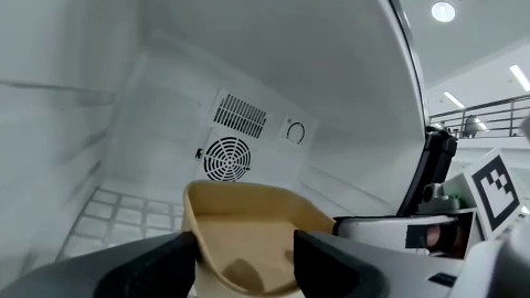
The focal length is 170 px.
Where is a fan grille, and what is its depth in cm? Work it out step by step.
Location: (228, 158)
Opposite edges: (203, 158), (251, 158)
Apparent size = 251 − 203 = 48 px
Physical size ≈ 8.0 cm
Depth = focal length × physical size ÷ apparent size = 170 × 8.0 ÷ 48 = 28.3 cm
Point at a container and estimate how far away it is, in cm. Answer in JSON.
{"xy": [248, 240], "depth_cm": 13.3}
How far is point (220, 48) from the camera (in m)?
0.186
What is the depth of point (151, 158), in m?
0.222
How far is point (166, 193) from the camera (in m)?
0.243
